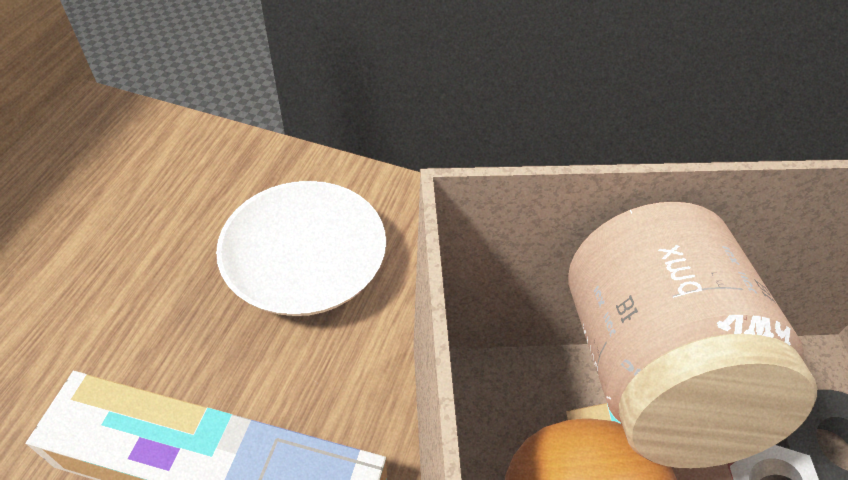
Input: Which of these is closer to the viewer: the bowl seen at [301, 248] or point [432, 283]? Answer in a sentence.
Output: That would be point [432, 283].
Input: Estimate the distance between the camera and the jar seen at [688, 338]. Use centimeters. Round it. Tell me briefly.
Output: 26 centimetres.
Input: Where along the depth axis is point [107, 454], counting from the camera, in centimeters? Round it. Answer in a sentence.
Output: The camera is 35 centimetres from point [107, 454].
